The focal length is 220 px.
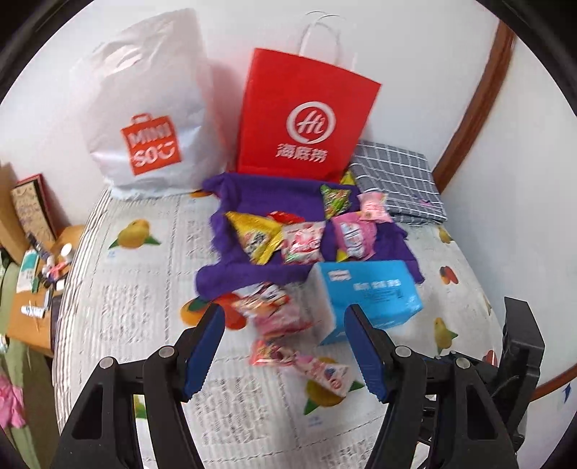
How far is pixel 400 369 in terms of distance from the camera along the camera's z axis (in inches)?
2.56

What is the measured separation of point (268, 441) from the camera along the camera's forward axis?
17.0 centimetres

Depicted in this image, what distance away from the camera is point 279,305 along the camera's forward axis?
0.747 ft

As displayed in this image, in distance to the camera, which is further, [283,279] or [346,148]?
[346,148]

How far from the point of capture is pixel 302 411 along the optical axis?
20.0 centimetres

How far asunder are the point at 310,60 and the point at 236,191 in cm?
26.2

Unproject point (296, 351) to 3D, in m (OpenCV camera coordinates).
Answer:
(0.013, 0.116, 0.235)

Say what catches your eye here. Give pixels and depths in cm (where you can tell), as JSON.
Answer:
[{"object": "cluttered side table", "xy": [40, 281]}, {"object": "red packet", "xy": [267, 307], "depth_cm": 22.6}, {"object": "white plastic bag", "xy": [152, 119], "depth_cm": 23.6}, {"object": "pink packet", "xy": [310, 364], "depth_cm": 22.5}, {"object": "red paper bag", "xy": [307, 115], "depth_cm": 32.9}, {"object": "purple cloth", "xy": [260, 195], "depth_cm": 41.0}]

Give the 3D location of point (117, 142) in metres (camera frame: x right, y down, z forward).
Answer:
(-0.265, -0.172, 0.246)

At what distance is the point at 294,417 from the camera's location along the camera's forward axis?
19.3 cm

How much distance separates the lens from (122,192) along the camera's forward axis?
32.3cm

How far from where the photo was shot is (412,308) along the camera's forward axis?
26.1 centimetres

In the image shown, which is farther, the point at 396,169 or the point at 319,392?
the point at 396,169

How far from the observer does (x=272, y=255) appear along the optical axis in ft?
1.073

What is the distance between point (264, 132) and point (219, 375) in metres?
0.369

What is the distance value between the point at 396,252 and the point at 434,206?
29.9 centimetres

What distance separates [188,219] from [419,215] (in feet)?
1.662

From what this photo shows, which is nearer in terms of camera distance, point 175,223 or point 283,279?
point 283,279
